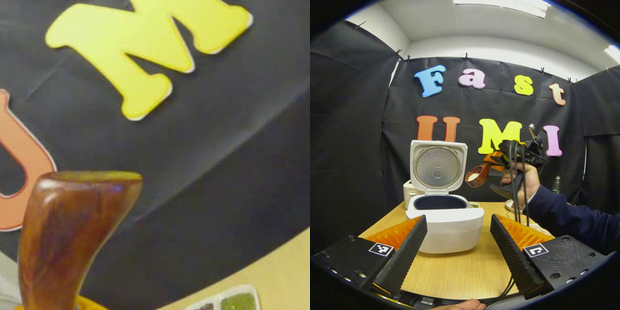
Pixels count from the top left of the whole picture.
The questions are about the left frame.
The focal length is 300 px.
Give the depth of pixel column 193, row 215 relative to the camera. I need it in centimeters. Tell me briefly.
From where the picture was taken, pixel column 193, row 215 is about 58.7 cm away.
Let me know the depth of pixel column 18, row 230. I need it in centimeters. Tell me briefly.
Seen from the camera, pixel column 18, row 230 lies at a depth of 56.8 cm.
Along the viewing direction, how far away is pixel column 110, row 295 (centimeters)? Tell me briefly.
Measured from the camera, pixel column 110, row 295 is 57.7 cm away.
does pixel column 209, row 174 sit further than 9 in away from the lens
Yes.
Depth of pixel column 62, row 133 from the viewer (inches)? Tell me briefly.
The camera sees pixel column 62, row 133 at a depth of 22.2 in.
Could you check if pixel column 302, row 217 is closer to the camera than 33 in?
Yes.
